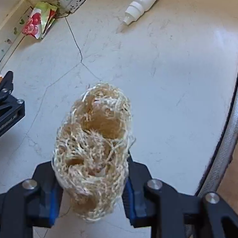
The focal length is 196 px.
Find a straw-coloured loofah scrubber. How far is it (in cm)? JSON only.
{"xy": [93, 154], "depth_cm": 9.0}
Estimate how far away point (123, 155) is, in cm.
8.9
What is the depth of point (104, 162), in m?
0.09
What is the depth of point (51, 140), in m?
0.20
